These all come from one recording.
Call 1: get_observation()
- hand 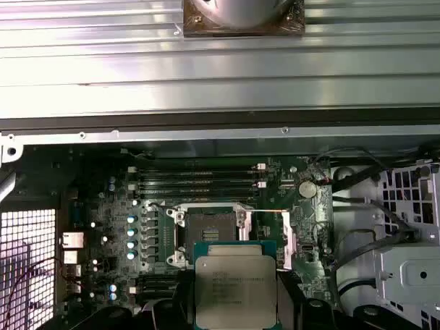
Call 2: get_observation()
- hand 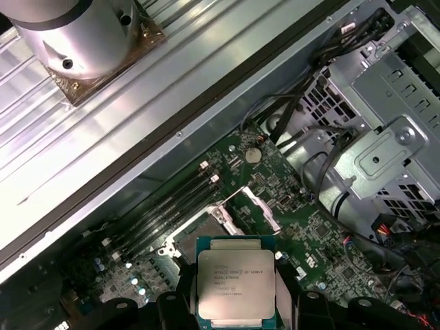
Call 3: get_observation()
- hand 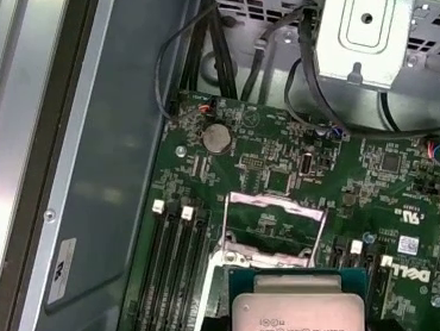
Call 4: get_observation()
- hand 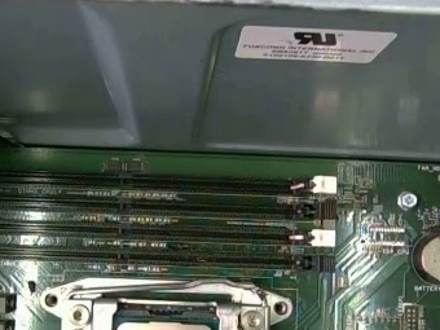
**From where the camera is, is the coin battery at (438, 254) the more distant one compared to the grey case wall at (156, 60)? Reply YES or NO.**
YES

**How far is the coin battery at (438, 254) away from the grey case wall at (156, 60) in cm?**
Roughly 15.2cm.

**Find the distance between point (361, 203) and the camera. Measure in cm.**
Point (361, 203) sits about 21.9cm away.

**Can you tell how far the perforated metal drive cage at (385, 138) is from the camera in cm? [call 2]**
Looks like 25.4cm.

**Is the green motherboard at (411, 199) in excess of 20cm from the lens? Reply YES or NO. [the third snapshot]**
YES

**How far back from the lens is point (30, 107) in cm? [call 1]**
37.9cm, roughly.

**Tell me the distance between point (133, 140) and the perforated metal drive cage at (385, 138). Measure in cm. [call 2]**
approx 29.7cm

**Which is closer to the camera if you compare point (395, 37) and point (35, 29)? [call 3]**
It's point (395, 37).

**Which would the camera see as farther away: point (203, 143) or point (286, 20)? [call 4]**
Point (203, 143) sits farther back.

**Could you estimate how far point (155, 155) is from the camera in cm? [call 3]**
Close to 34.1cm.

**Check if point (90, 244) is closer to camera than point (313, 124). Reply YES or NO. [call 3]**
YES

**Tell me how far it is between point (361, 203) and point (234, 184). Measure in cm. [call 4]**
Roughly 5.4cm in a straight line.

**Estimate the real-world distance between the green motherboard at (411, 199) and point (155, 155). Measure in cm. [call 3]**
Estimated: 18.3cm.

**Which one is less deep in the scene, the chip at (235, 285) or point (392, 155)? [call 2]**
The chip at (235, 285) sits closer.

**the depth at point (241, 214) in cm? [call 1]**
Point (241, 214) sits about 32.6cm away.

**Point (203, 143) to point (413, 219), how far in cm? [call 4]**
About 9.4cm, straight-line.

